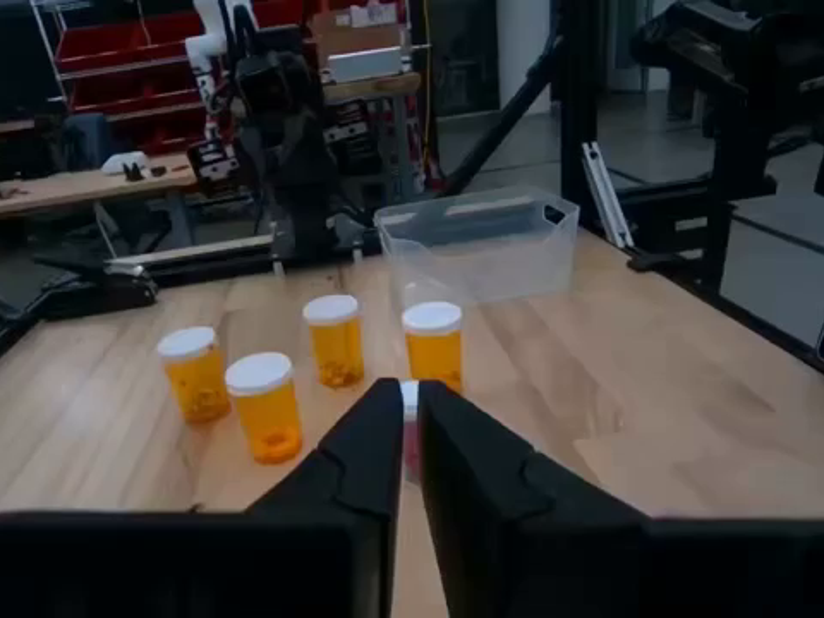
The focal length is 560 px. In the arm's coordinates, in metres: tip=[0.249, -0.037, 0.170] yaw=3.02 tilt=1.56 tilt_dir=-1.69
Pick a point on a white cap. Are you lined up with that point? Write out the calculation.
White cap: pixel (258, 375)
Going straight down, the gripper lands: below the image
Error right in the image ≈ -0.100 m
Error up in the image ≈ 0.242 m
Image right, in the arm's axes = (cos(yaw), sin(yaw)) = (cos(3.02), sin(3.02)) = (-0.993, 0.121)
Image up, in the arm's axes = (-sin(yaw), cos(yaw)) = (-0.121, -0.993)
Move = error right · image right + error up · image up = -0.100 · (-0.993, 0.121) + 0.242 · (-0.121, -0.993) = (0.070, -0.252) m
Goal = tip + move = (0.249, -0.037) + (0.070, -0.252) = (0.319, -0.289) m
Distance to move = √(0.070² + (-0.252)²) = 0.262 m
Lined up (within 0.02 m)? 0.262 ≥ 0.02, so no
